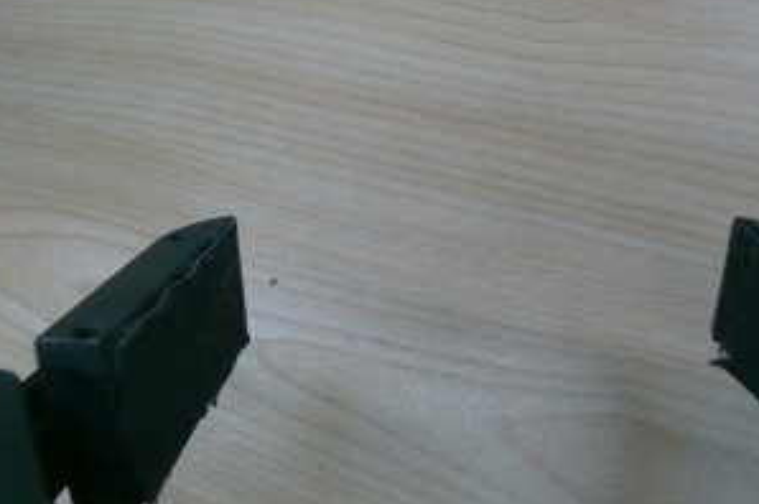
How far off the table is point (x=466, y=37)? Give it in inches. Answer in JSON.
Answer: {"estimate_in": 0.0}
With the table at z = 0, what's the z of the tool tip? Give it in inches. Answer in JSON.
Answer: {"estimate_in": 0.9}
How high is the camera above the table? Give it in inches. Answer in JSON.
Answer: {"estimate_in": 4.8}
